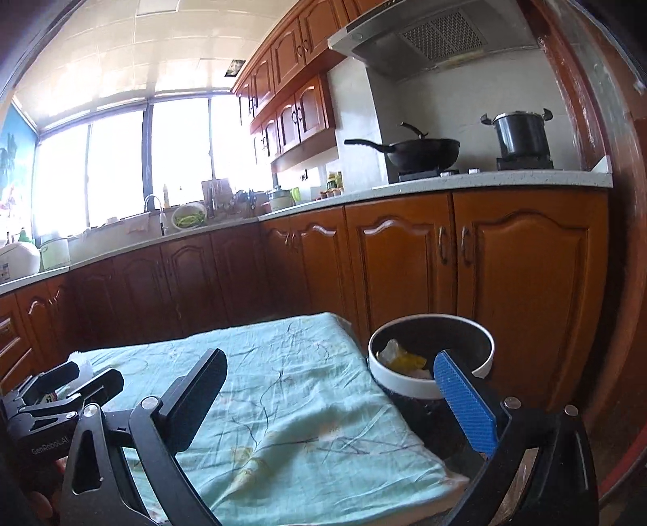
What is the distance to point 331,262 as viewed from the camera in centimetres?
112.5

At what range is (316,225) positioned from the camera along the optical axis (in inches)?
45.27

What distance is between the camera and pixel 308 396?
31.9 centimetres

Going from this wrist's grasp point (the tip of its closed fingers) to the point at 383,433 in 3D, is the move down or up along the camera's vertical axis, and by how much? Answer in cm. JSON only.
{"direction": "down", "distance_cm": 13.7}

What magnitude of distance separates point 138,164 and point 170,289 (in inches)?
53.66

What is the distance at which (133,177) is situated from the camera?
1.607m

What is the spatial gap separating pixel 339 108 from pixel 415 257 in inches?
41.36

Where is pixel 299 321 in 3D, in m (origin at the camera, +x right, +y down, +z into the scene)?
(-0.067, 0.101, 0.577)

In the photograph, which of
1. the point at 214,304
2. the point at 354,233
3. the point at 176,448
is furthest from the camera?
the point at 214,304

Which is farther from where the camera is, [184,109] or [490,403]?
[184,109]

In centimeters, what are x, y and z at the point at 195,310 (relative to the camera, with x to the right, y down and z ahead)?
(-88.2, 21.5, 148.4)

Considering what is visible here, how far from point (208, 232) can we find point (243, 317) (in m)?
0.639

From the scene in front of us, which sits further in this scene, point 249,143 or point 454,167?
point 249,143

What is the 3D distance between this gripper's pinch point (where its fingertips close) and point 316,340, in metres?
0.360

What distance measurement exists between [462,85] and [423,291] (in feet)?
3.517

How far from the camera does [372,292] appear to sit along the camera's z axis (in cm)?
96.8

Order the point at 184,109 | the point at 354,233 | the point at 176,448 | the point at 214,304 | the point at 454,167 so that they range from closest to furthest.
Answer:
the point at 176,448 → the point at 354,233 → the point at 454,167 → the point at 214,304 → the point at 184,109

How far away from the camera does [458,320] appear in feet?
1.328

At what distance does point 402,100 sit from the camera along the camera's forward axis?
3.687ft

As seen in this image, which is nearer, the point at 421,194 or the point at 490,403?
the point at 490,403

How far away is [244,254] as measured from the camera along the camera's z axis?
164.9 centimetres

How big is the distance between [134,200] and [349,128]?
1.906 meters

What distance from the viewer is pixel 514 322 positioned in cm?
53.6

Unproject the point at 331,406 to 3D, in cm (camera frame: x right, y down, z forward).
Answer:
(0.4, 16.0, 28.2)

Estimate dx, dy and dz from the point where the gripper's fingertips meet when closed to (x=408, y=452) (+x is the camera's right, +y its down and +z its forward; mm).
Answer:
(81, 142, 71)

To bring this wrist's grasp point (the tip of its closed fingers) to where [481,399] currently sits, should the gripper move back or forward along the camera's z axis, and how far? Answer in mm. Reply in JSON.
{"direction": "back", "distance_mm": 63}

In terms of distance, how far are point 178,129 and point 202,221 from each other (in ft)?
3.562
